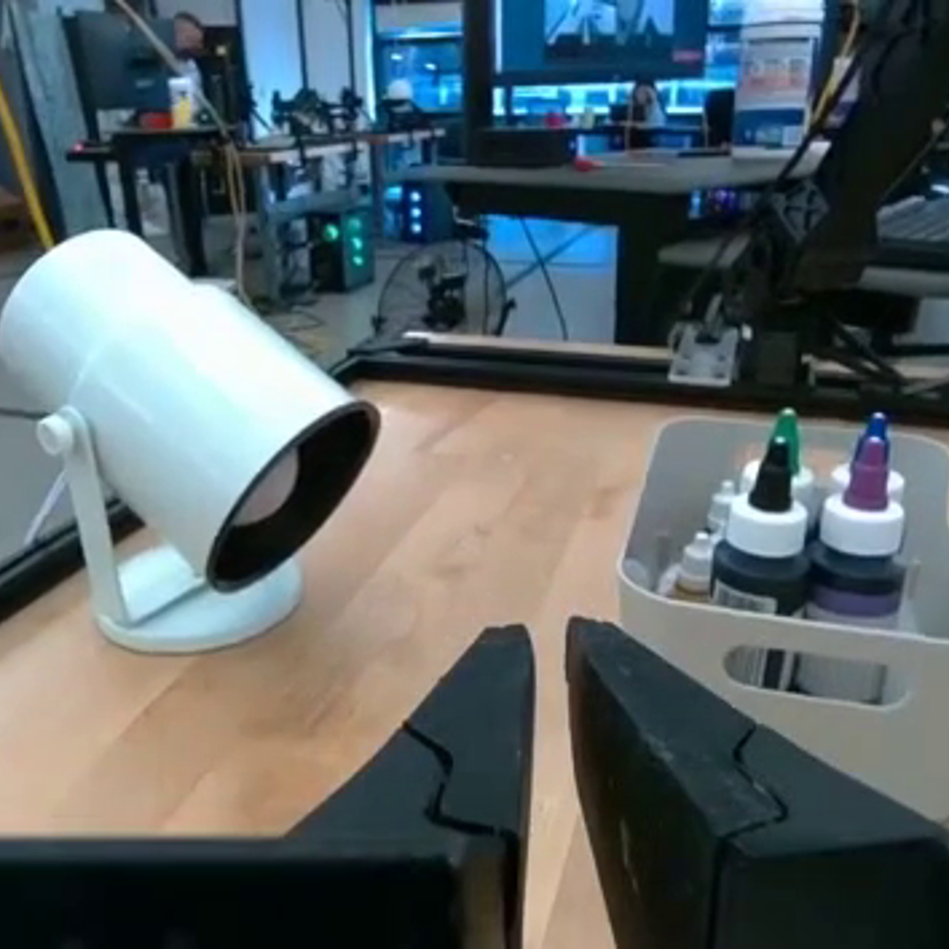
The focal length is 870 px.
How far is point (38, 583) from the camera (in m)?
0.469
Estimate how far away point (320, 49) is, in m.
4.412
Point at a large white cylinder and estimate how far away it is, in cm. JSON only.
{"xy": [234, 438], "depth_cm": 35.8}
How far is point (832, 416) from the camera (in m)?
0.708
